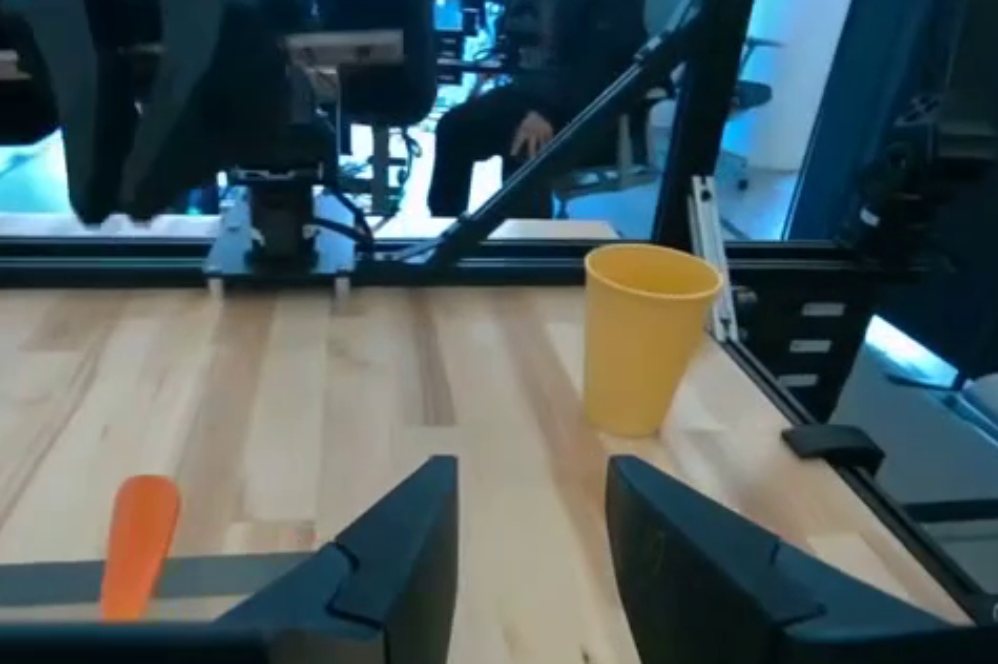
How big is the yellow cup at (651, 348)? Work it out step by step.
True size ≈ 12.0 cm
Opposite edges: (649, 434), (655, 247)
Apparent size = sqrt((655 - 649)^2 + (434 - 247)^2) = 187 px
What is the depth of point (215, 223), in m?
0.70
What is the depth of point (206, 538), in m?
0.34
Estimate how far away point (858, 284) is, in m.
0.68
